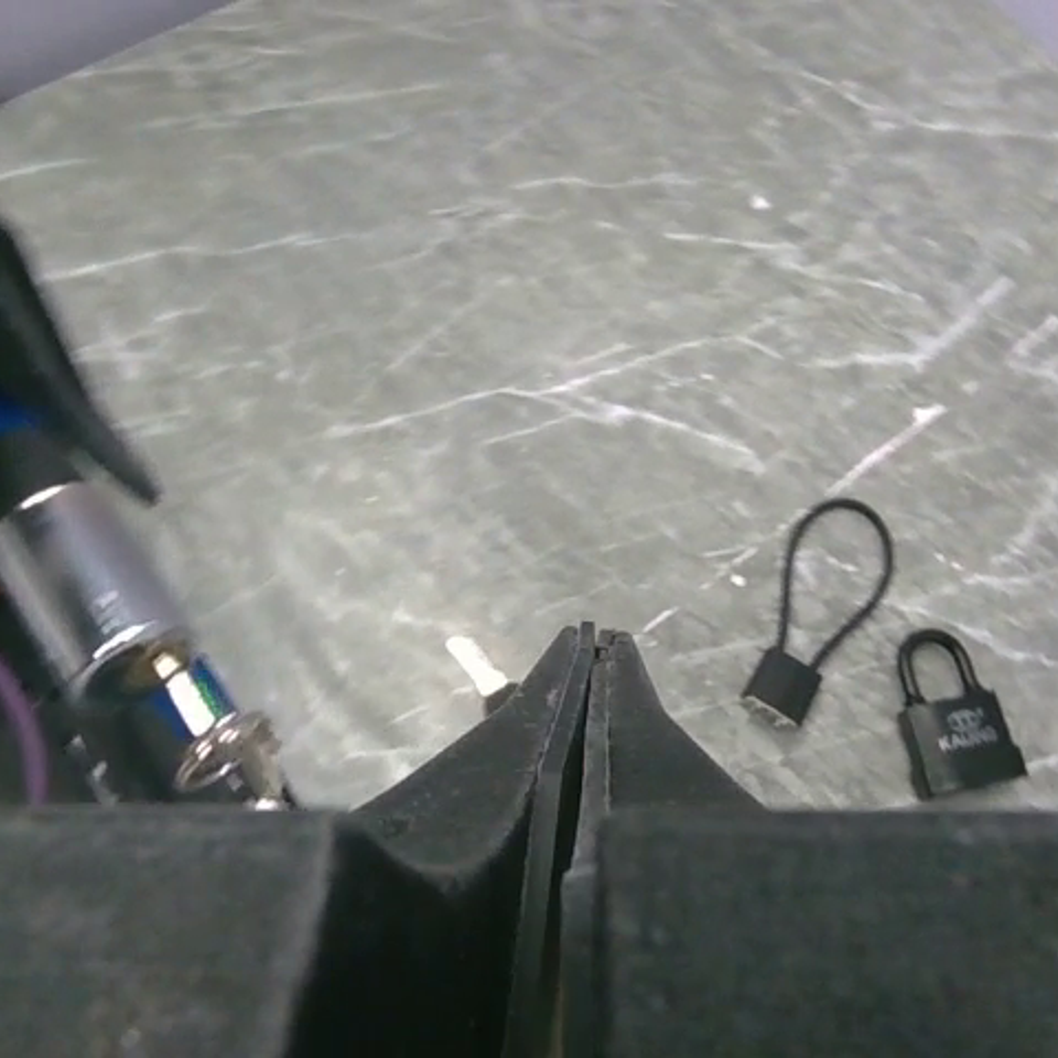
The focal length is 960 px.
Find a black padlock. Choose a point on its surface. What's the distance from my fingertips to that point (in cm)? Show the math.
Where the fingertips would meet: at (592, 645), depth ≈ 14.9 cm
Black padlock: at (966, 759), depth ≈ 49.4 cm
Ahead = object depth - fingertip depth = 49.4 - 14.9 = 34.5 cm
Right of the fingertips ≈ 18.0 cm
Down from the fingertips ≈ 10.3 cm
Distance = sqrt(ahead^2 + right^2 + down^2) = sqrt(34.5^2 + 18.0^2 + 10.3^2) = 40.3 cm
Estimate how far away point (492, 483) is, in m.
0.543
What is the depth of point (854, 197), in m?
0.638
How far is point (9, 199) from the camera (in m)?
0.573
